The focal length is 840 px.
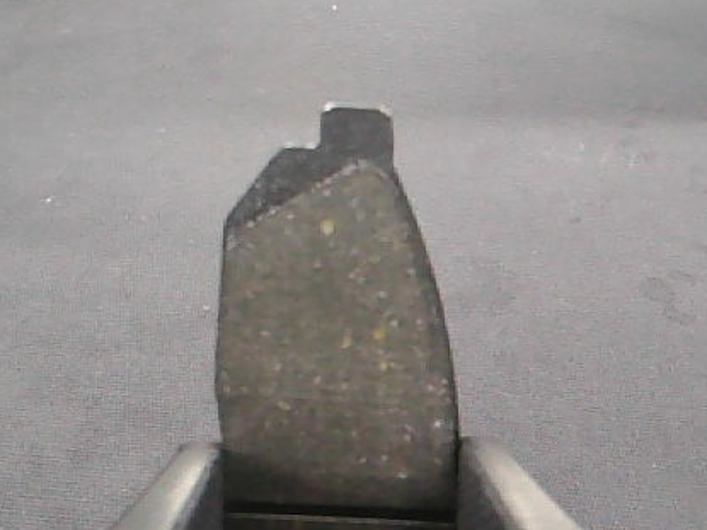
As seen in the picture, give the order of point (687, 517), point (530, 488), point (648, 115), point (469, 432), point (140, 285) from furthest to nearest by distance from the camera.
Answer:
point (648, 115), point (140, 285), point (469, 432), point (687, 517), point (530, 488)

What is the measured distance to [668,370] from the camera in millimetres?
451

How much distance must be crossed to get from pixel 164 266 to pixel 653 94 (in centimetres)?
43.5

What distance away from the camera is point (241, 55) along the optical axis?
2.632 ft

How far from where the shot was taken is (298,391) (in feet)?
0.393

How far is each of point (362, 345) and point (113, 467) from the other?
1.052ft

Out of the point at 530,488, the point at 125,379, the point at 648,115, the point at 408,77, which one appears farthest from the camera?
the point at 408,77

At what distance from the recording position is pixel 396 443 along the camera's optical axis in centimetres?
11.9

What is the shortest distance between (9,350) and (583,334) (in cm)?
32.5

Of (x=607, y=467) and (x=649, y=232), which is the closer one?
(x=607, y=467)

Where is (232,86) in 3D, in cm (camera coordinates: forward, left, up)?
(74.9, 10.7, 15.8)

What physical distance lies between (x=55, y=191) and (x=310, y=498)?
1.794ft

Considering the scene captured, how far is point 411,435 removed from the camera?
0.120 m

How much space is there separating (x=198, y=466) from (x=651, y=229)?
1.629ft

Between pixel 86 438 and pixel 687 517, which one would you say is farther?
pixel 86 438

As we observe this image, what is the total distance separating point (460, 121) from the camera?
0.687m

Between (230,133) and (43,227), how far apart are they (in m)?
0.173

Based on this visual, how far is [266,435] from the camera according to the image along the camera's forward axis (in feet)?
0.392

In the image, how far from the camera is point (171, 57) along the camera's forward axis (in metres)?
0.803

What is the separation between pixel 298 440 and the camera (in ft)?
0.392

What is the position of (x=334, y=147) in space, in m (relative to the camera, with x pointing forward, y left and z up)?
(0.128, 0.003, 0.018)

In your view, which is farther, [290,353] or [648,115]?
[648,115]

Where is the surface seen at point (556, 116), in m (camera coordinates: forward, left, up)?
(0.688, -0.163, 0.119)
